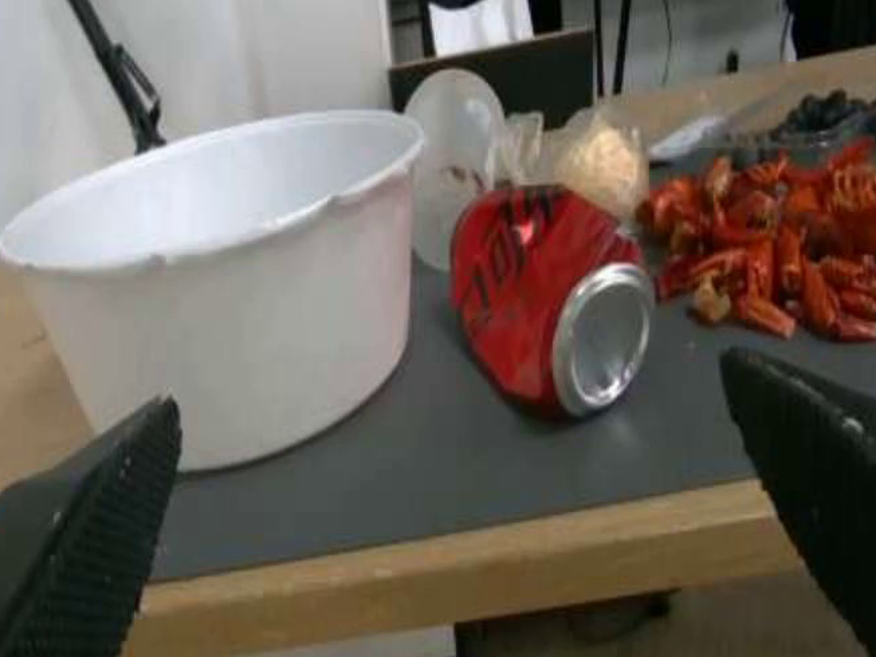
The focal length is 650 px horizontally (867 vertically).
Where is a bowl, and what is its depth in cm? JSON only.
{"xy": [224, 271], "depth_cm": 28.2}
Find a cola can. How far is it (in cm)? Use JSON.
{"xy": [514, 294], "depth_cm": 36.9}
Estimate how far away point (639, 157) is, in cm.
47.7
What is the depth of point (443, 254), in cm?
47.4
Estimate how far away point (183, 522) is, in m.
0.310
